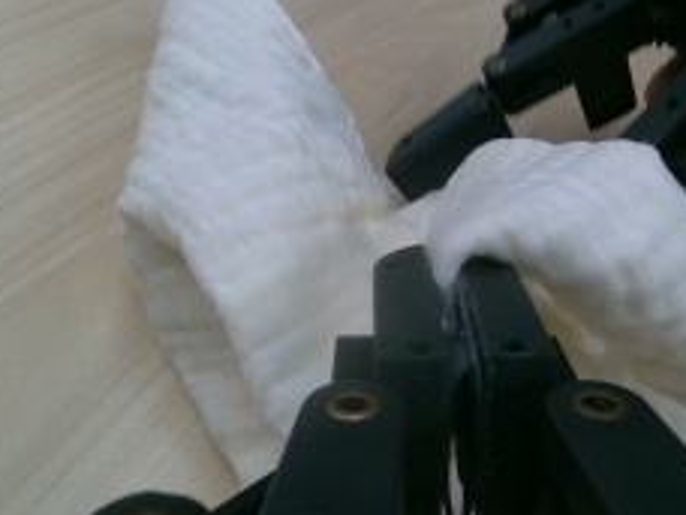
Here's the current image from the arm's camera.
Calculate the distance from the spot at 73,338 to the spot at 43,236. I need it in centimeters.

3.5cm

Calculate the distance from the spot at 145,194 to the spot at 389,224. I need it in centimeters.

5.9cm

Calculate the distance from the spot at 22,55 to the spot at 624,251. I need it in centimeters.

21.0cm

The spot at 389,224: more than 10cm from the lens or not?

yes

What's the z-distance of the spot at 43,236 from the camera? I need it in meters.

0.184m

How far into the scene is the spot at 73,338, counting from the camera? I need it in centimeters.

16.7cm

